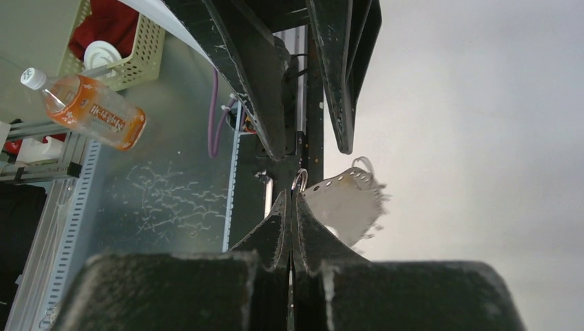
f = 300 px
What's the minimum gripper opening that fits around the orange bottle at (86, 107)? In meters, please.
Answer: About 0.095 meters.
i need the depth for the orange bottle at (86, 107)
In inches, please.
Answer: About 19.7 inches.
